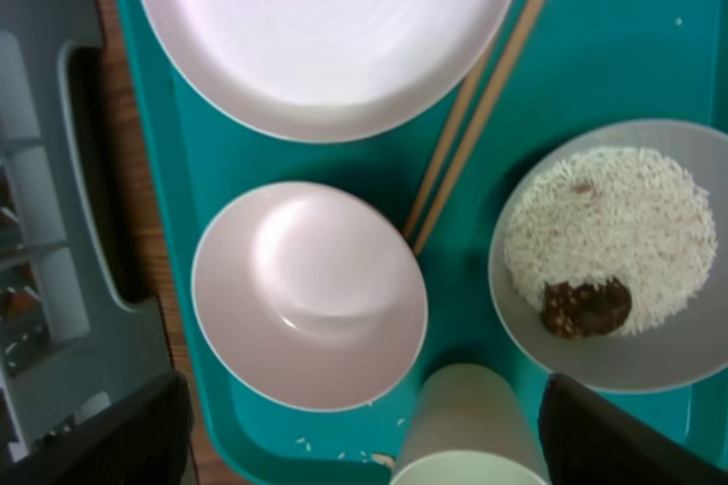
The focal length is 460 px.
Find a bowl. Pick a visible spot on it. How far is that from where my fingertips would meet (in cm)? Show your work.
Where the fingertips would meet: pixel (362, 397), depth: about 9.5 cm
Bowl: pixel (652, 362), depth: about 20.7 cm
Ahead = object depth - fingertip depth = 20.7 - 9.5 = 11.2 cm
Right of the fingertips: about 13.2 cm
Down from the fingertips: about 2.6 cm
Total distance = sqrt(ahead^2 + right^2 + down^2) = sqrt(11.2^2 + 13.2^2 + 2.6^2) = 17.5 cm
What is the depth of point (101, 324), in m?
0.255
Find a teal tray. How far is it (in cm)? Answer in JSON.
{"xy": [652, 47], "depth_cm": 21.0}
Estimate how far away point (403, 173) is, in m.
0.244
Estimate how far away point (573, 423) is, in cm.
8.0
